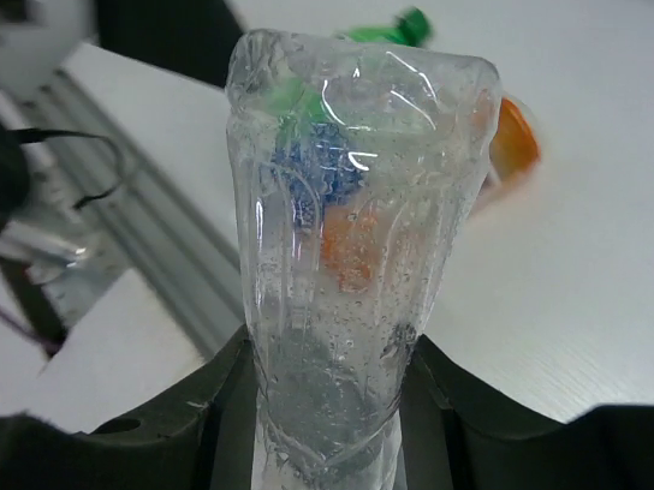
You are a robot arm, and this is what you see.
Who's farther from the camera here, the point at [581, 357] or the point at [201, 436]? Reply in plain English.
The point at [581, 357] is further away.
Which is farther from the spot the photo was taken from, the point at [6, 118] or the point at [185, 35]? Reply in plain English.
The point at [6, 118] is the farther one.
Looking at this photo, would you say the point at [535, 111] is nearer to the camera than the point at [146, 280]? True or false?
True
